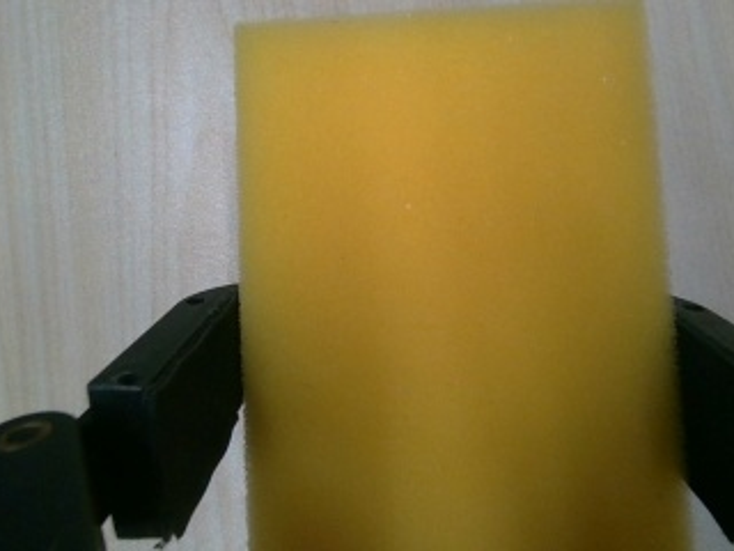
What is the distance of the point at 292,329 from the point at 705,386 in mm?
59

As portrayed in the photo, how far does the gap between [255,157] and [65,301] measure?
0.075 metres

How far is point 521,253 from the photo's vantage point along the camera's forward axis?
0.068 metres

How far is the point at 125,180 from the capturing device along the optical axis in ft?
0.399

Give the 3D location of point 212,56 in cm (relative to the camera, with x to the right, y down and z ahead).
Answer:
(-3.8, -5.3, 12.2)

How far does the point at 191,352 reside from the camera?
72mm

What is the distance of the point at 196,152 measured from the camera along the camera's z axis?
0.121 meters

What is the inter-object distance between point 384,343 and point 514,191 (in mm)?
28

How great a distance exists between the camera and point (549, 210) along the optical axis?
2.71 inches

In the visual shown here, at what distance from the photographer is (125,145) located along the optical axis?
12.2 cm

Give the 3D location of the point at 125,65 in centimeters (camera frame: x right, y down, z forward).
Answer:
(-5.9, -5.1, 12.3)

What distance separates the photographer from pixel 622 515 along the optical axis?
0.069 metres

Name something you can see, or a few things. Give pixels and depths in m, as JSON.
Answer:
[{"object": "sponge", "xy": [450, 285], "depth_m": 0.069}]

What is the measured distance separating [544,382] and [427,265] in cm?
2.3

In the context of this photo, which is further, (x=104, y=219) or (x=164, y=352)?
(x=104, y=219)

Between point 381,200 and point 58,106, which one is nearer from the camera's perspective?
point 381,200

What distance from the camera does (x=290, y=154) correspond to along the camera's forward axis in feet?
0.242
